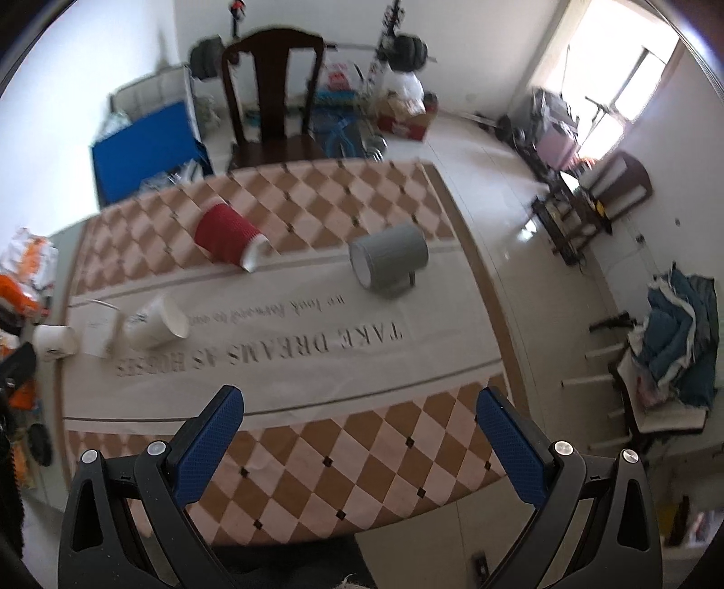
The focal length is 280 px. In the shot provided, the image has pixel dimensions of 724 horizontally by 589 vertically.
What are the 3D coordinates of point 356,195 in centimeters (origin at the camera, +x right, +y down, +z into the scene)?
(-0.6, -23.0, 54.1)

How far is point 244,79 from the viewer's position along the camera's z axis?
4.693 feet

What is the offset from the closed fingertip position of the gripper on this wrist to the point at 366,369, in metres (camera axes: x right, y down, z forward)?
(0.009, 0.055, 0.281)

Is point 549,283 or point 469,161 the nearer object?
point 549,283

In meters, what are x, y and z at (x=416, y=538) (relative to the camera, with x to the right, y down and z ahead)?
(0.246, 0.993, 0.879)

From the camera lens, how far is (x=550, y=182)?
1996mm

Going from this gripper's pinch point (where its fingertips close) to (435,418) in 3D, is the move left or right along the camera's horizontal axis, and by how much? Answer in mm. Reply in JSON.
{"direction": "right", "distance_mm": 115}

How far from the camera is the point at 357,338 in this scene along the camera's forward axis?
427 millimetres

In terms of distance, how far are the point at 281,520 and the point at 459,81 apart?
9.840 feet

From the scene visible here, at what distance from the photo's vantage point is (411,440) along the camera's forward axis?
1.240 feet

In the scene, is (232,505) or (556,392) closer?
(232,505)

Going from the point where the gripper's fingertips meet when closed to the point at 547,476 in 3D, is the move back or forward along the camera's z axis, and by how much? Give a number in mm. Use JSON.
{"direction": "back", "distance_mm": 72}

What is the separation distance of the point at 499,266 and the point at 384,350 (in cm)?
136.1

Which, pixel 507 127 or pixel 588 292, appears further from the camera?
pixel 507 127

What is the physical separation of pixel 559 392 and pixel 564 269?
0.920m

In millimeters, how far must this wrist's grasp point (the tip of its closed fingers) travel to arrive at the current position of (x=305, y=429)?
281

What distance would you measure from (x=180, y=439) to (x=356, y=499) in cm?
35.1

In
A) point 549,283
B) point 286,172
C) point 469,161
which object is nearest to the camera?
point 286,172

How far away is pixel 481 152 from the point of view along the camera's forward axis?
2.009 meters

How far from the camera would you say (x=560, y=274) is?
1588 mm

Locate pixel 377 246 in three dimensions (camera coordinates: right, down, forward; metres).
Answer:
(0.027, -0.089, 0.401)

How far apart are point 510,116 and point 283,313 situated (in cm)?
318.7

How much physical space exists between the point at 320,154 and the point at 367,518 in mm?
1244

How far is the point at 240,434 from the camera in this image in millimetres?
343

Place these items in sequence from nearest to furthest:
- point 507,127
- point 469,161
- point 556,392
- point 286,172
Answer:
point 286,172 → point 556,392 → point 469,161 → point 507,127

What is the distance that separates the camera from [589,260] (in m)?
1.707

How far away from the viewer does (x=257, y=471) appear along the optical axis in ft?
1.072
